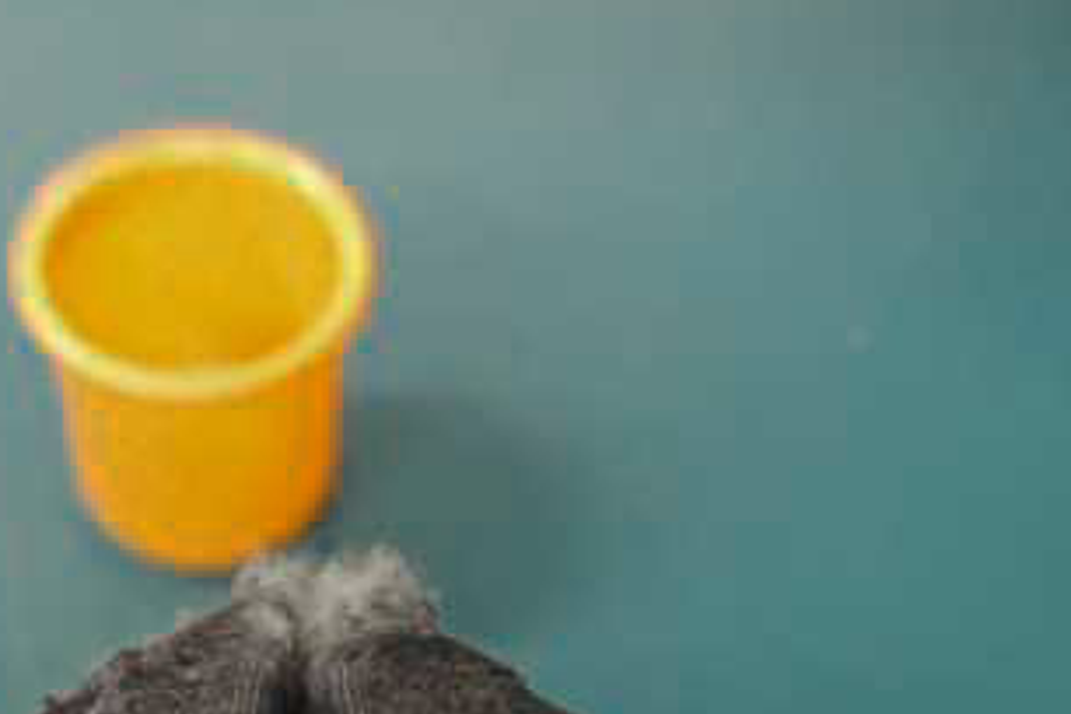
- Looking at the cup, how wide is it? Tell me briefly.
- Close to 55 millimetres.
- What depth would a depth sensor at the camera report for the cup? Tell me briefly.
- 429 millimetres from the camera.
